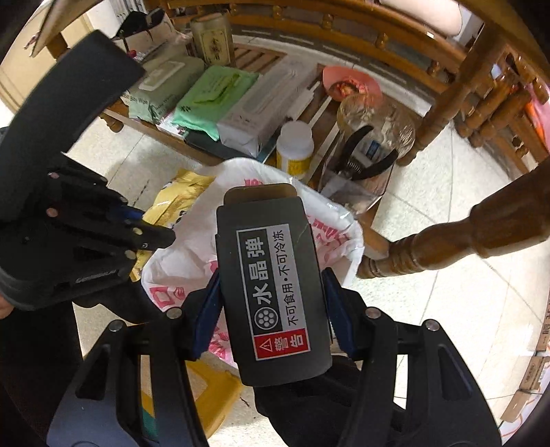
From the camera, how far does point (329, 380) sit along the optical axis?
23.3cm

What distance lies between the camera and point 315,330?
0.09 meters

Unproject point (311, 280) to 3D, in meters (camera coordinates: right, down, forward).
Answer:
(0.018, 0.029, 0.102)

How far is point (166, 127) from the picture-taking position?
1.083 ft

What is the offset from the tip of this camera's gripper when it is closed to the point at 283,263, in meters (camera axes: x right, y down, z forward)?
(0.003, -0.015, -0.026)

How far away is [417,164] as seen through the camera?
0.53 metres

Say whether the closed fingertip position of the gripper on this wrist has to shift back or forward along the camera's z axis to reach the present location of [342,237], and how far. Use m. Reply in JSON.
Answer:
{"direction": "forward", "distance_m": 0.134}

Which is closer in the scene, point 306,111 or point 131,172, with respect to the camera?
point 306,111

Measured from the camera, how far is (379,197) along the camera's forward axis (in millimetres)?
221

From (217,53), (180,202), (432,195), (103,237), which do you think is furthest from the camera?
(432,195)

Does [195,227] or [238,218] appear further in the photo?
[195,227]

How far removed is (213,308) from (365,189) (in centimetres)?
21.4

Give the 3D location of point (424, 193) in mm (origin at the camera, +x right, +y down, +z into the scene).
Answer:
(438, -81, 505)

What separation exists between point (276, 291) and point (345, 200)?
20.8cm

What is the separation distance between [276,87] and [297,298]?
0.32 m

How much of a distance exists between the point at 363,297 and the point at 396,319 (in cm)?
11.7

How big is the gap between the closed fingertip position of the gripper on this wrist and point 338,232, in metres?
0.16

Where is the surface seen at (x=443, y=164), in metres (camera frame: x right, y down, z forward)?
(0.578, -0.196, 0.536)

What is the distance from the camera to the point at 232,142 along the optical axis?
0.963 feet

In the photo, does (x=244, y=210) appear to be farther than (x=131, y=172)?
No

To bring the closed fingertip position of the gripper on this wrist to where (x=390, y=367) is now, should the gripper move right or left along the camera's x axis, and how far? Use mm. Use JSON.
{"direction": "right", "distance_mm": 34}

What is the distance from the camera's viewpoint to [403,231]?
476 millimetres

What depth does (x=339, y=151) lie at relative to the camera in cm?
25.1

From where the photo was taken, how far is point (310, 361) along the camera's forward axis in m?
0.09

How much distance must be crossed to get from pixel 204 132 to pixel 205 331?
0.33 metres

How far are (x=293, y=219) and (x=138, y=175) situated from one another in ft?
1.96

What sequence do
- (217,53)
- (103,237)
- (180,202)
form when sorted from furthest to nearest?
(217,53) → (180,202) → (103,237)
